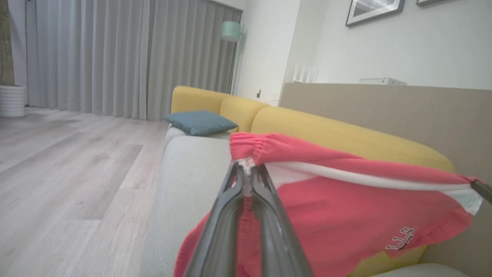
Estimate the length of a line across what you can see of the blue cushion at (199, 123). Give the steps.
Physical span ≈ 54.2 cm
Opposite edges: (170, 123), (234, 123)
Apparent span = 234 - 170 = 64 px
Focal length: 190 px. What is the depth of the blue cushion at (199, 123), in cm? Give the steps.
Distance = focal length * physical span / apparent span = 190 * 54.2 / 64 = 160.9 cm
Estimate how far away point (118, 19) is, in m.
2.726
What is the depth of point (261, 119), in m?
1.362
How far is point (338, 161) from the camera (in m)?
0.124
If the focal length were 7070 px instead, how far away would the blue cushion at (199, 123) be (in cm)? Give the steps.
Distance = focal length * physical span / apparent span = 7070 * 54.2 / 64 = 5987.4 cm
